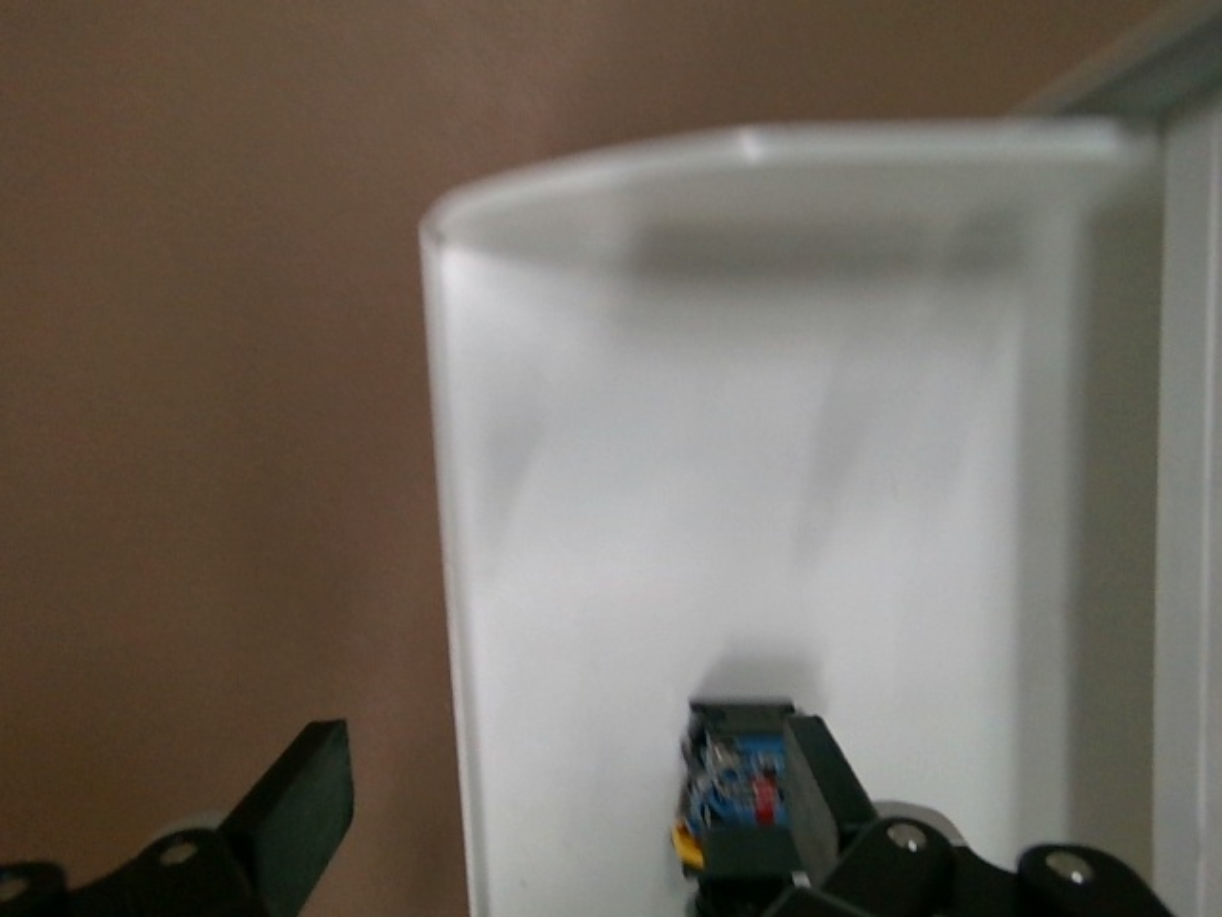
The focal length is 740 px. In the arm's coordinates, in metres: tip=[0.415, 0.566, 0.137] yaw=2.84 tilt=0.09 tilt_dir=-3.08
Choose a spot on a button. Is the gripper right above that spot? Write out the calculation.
Button: pixel (739, 795)
Going straight down, the gripper lands at: (560, 632)
Offset right in the image: about 0.051 m
Offset up in the image: about -0.044 m
Image right, in the arm's axes = (cos(yaw), sin(yaw)) = (cos(2.84), sin(2.84)) = (-0.955, 0.297)
Image up, in the arm's axes = (-sin(yaw), cos(yaw)) = (-0.297, -0.955)
Move = offset right * image right + offset up * image up = 0.051 * (-0.955, 0.297) + (-0.044) * (-0.297, -0.955) = (-0.036, 0.057) m
New position = tip + move = (0.415, 0.566) + (-0.036, 0.057) = (0.379, 0.623) m
Length of the move = sqrt((-0.036)^2 + 0.057^2) = 0.067 m
Lined up (within 0.02 m)? 0.067 >= 0.02, so no
